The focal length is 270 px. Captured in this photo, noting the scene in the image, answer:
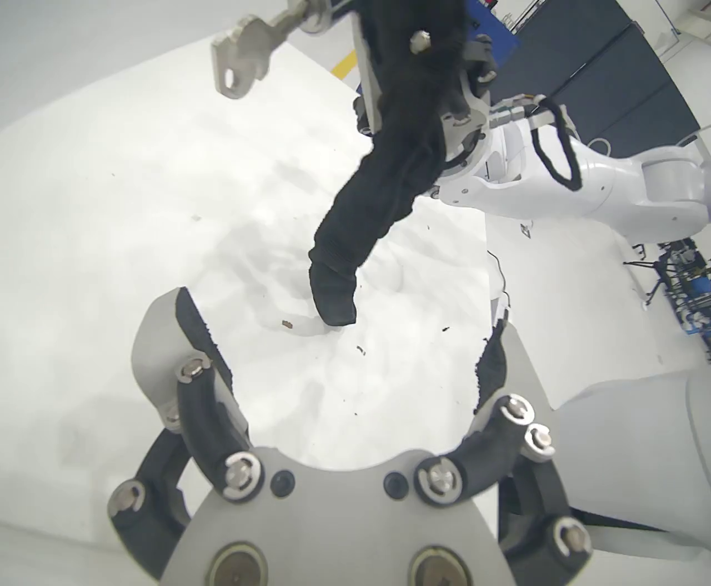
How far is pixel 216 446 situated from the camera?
66 mm

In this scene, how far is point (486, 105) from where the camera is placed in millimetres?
162

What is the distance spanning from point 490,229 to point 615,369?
5.533ft

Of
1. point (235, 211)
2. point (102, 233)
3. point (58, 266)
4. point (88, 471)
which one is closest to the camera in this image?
point (88, 471)

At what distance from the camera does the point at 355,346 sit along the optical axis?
0.908ft

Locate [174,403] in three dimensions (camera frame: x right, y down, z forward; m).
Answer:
(-0.051, 0.032, 0.080)

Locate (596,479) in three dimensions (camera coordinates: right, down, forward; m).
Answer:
(0.338, 0.240, 0.317)

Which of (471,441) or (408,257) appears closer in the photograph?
(471,441)

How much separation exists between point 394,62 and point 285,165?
9.82 inches

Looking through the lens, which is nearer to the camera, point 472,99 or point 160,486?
point 160,486

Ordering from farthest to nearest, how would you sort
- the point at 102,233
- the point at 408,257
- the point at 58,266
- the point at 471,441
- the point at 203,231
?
1. the point at 408,257
2. the point at 203,231
3. the point at 102,233
4. the point at 58,266
5. the point at 471,441

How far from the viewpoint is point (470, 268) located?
44.8 cm

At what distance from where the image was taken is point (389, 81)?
0.13 m

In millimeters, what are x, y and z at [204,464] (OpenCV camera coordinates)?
(-33, 41, 63)

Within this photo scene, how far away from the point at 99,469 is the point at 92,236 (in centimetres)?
17.1

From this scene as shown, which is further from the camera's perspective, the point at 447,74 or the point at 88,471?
the point at 88,471

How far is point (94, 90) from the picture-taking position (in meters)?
0.25

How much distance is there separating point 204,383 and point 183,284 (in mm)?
178

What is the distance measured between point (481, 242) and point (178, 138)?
1.660ft

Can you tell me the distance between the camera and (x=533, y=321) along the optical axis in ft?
5.94

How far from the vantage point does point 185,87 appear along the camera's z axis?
31.3cm

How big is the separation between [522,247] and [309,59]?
2379mm

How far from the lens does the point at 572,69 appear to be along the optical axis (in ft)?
8.46
